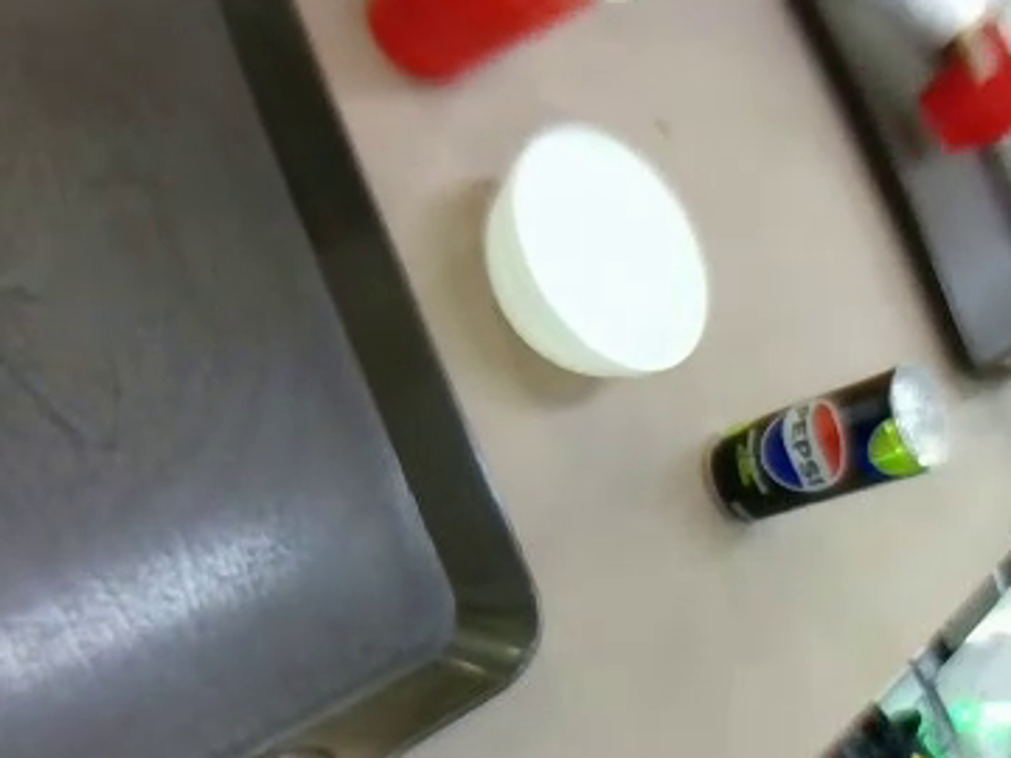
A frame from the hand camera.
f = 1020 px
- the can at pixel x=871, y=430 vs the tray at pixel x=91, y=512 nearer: tray
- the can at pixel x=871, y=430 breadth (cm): 4
